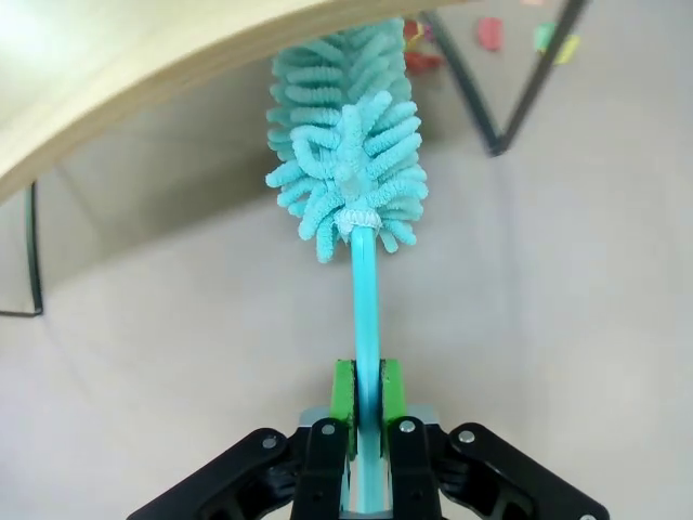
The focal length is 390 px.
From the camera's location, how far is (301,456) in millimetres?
93

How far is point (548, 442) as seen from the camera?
0.646 feet

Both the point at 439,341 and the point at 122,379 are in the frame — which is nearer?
the point at 439,341

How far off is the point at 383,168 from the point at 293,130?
0.039 meters

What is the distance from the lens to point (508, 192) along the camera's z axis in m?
0.219

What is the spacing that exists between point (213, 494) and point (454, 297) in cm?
17.8

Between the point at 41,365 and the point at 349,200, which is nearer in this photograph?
the point at 349,200

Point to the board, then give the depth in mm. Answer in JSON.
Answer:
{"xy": [131, 65], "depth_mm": 101}

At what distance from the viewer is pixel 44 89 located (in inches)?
4.60

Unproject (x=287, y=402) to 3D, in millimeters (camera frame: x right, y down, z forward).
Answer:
(-30, 83, 241)

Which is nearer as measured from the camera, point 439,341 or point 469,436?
point 469,436

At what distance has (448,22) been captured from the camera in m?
0.241

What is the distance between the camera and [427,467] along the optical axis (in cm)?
8.4

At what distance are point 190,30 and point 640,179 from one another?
0.851 ft

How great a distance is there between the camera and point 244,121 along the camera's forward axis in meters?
0.275

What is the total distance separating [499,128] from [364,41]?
4.65 inches

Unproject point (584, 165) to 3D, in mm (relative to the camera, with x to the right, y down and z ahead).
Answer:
(156, -66, 207)

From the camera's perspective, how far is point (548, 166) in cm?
21.4
